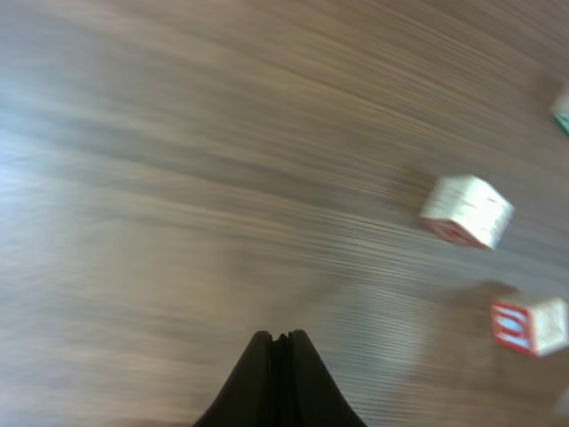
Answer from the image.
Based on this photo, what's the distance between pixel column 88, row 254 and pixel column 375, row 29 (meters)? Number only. 0.199
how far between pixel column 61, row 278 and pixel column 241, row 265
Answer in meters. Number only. 0.085
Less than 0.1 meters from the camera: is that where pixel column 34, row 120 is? no
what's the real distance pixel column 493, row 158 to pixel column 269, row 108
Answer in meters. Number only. 0.160
